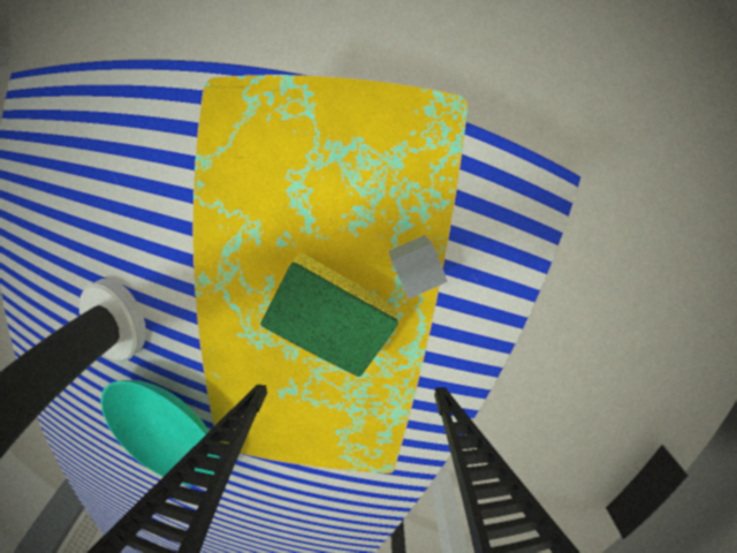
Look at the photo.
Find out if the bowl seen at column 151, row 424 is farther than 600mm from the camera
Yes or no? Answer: no
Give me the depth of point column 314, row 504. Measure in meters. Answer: ~0.359m
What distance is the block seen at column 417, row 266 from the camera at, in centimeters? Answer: ~22.4cm
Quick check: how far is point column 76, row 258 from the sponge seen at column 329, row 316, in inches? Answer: ~11.9in
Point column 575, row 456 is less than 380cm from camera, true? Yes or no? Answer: yes
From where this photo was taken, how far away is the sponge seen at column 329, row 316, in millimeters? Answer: ~233mm
